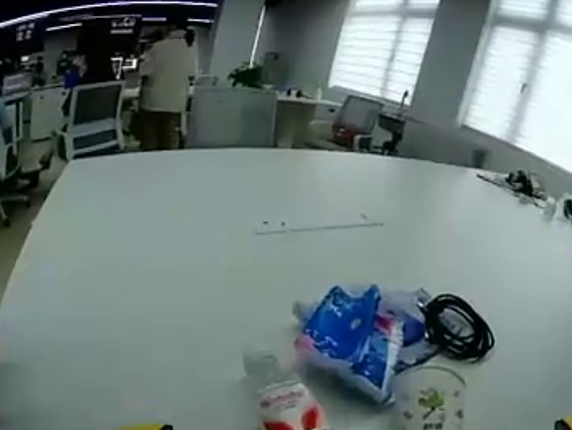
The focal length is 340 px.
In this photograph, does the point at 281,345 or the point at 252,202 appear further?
the point at 252,202

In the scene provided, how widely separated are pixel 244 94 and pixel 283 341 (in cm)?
159.6

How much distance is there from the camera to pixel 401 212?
81.1 centimetres

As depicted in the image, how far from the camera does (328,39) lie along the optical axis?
15.371 feet

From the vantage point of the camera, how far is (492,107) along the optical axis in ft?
8.147

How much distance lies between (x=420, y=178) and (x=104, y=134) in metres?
2.219

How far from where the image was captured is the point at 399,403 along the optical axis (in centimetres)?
26.3

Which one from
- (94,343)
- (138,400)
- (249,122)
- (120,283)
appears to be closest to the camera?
(138,400)

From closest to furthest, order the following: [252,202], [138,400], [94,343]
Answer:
1. [138,400]
2. [94,343]
3. [252,202]

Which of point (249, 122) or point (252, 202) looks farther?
point (249, 122)

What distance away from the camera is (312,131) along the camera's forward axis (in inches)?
130.87

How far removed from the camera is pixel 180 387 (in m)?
0.297

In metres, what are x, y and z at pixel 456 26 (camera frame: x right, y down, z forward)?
(1.501, -1.948, 2.688)

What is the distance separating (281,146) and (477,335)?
13.337 feet

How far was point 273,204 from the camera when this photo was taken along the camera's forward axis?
0.742m

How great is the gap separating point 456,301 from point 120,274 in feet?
1.624

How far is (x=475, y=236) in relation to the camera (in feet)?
2.466

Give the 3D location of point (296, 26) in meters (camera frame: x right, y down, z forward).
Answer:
(-0.001, -3.423, 5.528)

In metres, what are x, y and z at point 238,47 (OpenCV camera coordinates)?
(-0.977, -2.976, 5.538)

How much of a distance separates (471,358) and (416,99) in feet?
11.140

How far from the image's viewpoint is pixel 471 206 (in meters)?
0.985

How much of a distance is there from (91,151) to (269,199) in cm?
209.9

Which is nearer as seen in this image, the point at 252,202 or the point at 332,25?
the point at 252,202
